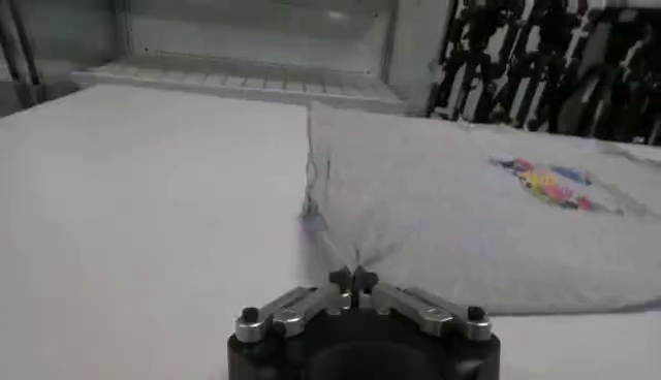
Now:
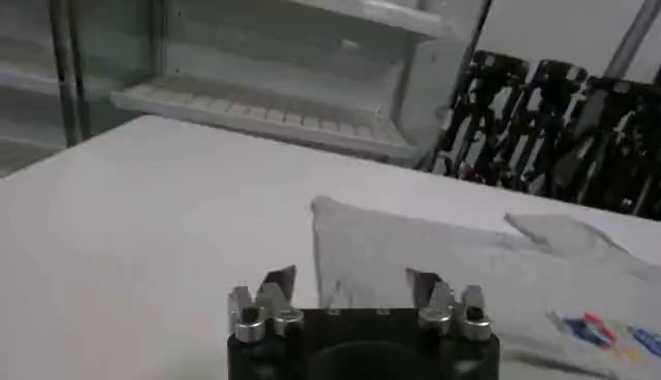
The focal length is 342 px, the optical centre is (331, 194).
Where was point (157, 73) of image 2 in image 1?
[124, 53]
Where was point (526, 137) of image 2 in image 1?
[526, 82]
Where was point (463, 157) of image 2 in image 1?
[460, 109]
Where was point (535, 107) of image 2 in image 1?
[534, 49]
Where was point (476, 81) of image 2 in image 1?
[469, 24]
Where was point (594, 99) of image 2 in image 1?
[597, 34]
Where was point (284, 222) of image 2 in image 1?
[259, 178]
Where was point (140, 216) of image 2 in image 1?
[82, 184]
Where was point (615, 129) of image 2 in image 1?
[621, 63]
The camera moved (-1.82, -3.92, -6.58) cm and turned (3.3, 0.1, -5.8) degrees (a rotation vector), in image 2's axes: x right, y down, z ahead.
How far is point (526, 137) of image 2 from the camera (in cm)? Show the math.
Same point in image 1: (526, 82)
Lens distortion: small
Without the rotation = (526, 82) rotated by (-3.3, -0.1, 5.8) degrees = (531, 123)
Parallax in y = 123 - 137 = -14 px
Pixels from centre = 123 - 194 = -71 px
Depth = (focal length * move down - pixels from centre * move ahead) / parallax = (342 * (-3.92) - (-71) * (-6.58)) / (-14) = (-1340.64 - 467.18) / (-14) = -1807.82 / (-14) = 129.1 cm
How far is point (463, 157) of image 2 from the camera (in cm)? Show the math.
Same point in image 1: (460, 109)
Lens distortion: small
Without the rotation = (460, 109) rotated by (-3.3, -0.1, 5.8) degrees = (465, 143)
Parallax in y = 143 - 157 = -14 px
Pixels from centre = 143 - 194 = -51 px
Depth = (focal length * move down - pixels from centre * move ahead) / parallax = (342 * (-3.92) - (-51) * (-6.58)) / (-14) = (-1340.64 - 335.58) / (-14) = -1676.22 / (-14) = 119.7 cm
